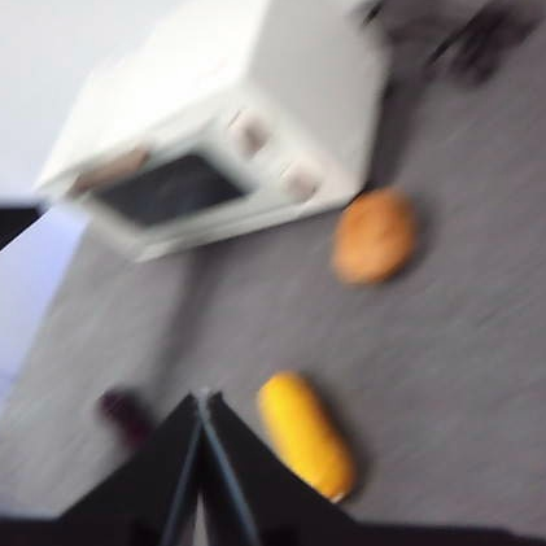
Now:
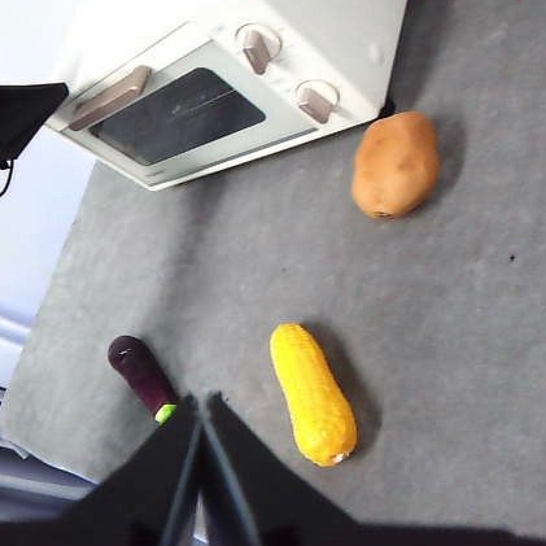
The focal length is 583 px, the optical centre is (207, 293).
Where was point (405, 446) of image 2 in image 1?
[397, 491]
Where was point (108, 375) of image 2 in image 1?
[96, 427]
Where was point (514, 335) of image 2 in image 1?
[494, 385]
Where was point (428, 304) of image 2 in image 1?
[414, 358]
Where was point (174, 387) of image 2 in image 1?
hidden
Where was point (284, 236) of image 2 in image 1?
[275, 297]
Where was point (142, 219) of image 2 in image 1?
[131, 281]
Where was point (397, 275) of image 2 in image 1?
[384, 332]
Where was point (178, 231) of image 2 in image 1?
[169, 292]
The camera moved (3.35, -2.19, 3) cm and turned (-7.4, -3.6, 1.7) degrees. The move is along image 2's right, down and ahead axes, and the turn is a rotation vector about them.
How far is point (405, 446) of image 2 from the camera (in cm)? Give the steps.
Same point in image 1: (397, 491)
Lens distortion: small
Corrected for the turn = (397, 491) rotated by (7.4, 3.6, -1.7) degrees = (436, 407)
Disparity in y = 407 - 446 = -39 px
Pixels from centre = 407 - 293 = 114 px
Depth = (focal length * move down - pixels from centre * move ahead) / disparity = (583 * (-2.19) - 114 * 3) / (-39) = (-1276.77 - 342) / (-39) = -1618.77 / (-39) = 41.5 cm
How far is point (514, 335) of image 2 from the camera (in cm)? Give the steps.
Same point in image 1: (494, 385)
Lens distortion: small
Corrected for the turn = (494, 385) rotated by (7.4, 3.6, -1.7) degrees = (539, 301)
Disparity in y = 301 - 335 = -34 px
Pixels from centre = 301 - 293 = 8 px
Depth = (focal length * move down - pixels from centre * move ahead) / disparity = (583 * (-2.19) - 8 * 3) / (-34) = (-1276.77 - 24) / (-34) = -1300.77 / (-34) = 38.3 cm
